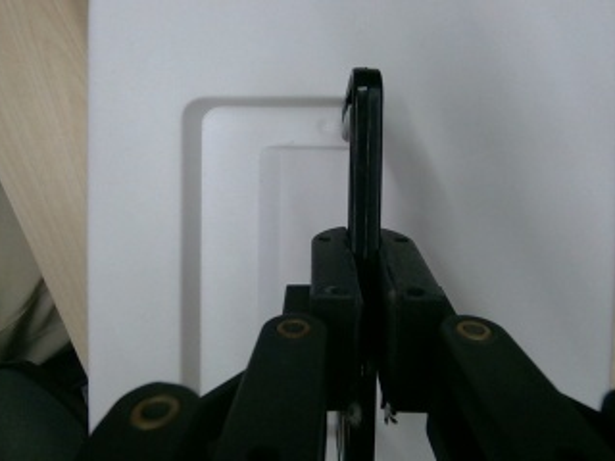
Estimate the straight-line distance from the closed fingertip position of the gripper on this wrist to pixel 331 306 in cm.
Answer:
3.6

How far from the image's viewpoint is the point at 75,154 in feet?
0.952

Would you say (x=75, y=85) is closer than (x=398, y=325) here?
No

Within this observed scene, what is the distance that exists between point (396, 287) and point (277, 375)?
1.18 inches

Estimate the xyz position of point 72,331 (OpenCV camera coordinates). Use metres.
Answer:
(-0.158, 0.068, 0.284)

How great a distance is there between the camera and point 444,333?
0.237ft

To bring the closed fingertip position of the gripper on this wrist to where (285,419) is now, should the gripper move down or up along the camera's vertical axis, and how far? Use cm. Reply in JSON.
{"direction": "down", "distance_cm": 1.8}

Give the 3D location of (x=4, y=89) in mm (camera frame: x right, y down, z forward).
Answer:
(-209, -98, 291)

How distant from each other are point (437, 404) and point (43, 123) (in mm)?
316

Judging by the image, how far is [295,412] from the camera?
55mm

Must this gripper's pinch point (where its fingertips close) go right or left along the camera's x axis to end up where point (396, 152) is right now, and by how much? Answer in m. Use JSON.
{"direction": "right", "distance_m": 0.025}

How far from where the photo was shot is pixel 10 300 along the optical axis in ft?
1.184

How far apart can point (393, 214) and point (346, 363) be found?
9.9 centimetres

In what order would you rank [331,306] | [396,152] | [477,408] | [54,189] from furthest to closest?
[54,189]
[396,152]
[331,306]
[477,408]

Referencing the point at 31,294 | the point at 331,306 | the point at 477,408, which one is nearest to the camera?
the point at 477,408

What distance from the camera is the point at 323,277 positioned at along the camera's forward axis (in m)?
0.086

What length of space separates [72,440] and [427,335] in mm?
280

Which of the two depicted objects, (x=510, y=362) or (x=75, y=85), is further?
(x=75, y=85)

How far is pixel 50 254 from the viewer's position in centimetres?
28.6

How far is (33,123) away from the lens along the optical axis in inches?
11.44

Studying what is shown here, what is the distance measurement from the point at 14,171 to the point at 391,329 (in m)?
0.307

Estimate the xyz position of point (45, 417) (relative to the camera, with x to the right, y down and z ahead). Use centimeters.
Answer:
(-16.6, 11.8, 26.6)

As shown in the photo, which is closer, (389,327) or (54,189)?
(389,327)

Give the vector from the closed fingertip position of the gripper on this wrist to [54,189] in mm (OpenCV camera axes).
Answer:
(-184, -35, 176)

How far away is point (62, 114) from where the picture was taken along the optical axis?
11.47 inches

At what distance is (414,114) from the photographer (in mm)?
166

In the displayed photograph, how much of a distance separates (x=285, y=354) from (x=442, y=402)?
0.097 feet
